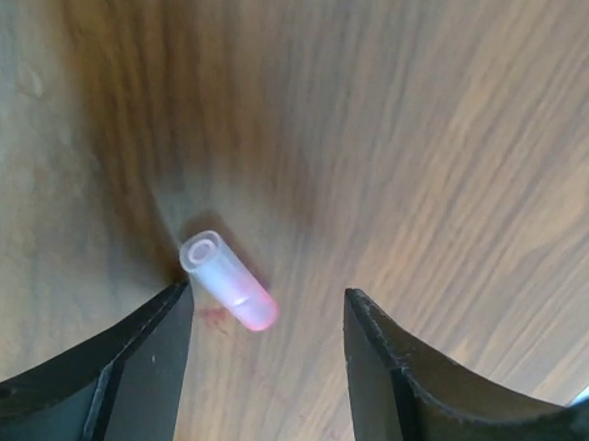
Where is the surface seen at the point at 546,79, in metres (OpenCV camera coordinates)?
(0.073, -0.041, 0.142)

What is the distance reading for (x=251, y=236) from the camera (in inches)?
5.61

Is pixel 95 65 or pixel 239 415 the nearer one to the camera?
pixel 95 65

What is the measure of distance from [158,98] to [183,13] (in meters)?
0.019

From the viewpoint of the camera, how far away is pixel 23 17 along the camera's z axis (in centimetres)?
8.9

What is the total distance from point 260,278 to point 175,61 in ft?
0.245

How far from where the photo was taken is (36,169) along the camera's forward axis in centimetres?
10.8

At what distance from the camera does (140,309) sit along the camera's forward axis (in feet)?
0.394

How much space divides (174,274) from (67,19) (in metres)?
0.074

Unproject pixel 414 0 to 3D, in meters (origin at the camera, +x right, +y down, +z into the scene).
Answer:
(0.027, -0.050, 0.113)

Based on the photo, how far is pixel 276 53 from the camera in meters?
0.110

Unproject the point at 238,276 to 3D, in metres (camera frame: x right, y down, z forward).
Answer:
(-0.016, 0.016, 0.140)

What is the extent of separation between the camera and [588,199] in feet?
0.624

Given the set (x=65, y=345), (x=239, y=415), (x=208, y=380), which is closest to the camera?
(x=65, y=345)

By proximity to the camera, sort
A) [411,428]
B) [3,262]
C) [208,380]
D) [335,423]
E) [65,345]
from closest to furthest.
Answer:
[411,428] → [3,262] → [65,345] → [208,380] → [335,423]

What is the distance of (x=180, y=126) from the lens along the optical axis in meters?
0.113

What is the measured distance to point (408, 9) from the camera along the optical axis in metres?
0.113

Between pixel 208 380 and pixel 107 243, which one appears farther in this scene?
pixel 208 380

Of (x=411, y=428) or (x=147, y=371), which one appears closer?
(x=411, y=428)

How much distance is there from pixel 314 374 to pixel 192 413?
0.051m

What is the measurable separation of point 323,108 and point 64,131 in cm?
6.0

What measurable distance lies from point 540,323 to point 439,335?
0.066 meters

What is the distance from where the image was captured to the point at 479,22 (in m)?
0.122
